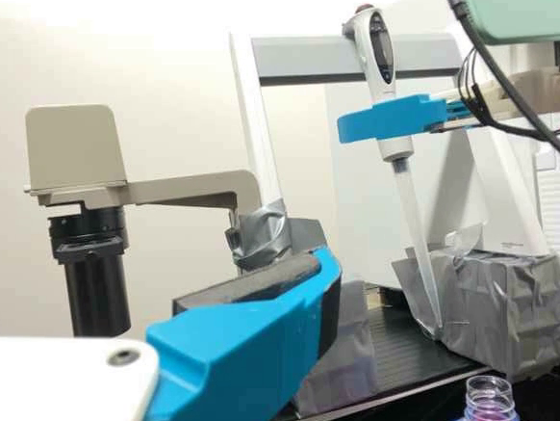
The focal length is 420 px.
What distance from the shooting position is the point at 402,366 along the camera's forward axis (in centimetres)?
48.6

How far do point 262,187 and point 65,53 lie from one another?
2.822ft

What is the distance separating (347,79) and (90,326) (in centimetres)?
36.0

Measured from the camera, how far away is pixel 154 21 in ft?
3.482

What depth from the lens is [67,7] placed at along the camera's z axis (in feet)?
3.326

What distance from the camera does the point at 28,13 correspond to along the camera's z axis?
0.988 meters

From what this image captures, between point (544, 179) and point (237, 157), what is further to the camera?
point (237, 157)

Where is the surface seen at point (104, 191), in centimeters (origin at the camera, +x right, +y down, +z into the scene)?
(-14.3, -1.6, 34.4)

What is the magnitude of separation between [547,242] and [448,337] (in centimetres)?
15.4

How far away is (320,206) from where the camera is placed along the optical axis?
1128 millimetres

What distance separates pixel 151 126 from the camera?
1.047 meters

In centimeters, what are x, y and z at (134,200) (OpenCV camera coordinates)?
(-12.4, -0.8, 35.8)

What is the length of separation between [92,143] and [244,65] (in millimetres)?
170

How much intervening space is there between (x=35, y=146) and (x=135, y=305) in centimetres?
76.2

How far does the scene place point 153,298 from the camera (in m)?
1.030

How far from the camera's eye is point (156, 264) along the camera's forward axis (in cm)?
103.5

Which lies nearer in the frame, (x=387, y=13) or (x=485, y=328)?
(x=485, y=328)

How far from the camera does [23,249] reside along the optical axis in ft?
3.126

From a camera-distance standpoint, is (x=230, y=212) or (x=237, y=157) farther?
(x=237, y=157)

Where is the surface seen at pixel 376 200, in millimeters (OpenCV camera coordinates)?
(159, -16, 694)

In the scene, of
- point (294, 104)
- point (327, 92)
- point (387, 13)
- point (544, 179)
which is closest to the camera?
point (544, 179)

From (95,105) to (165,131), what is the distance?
2.405 ft

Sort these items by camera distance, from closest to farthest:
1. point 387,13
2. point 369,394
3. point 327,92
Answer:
1. point 369,394
2. point 387,13
3. point 327,92
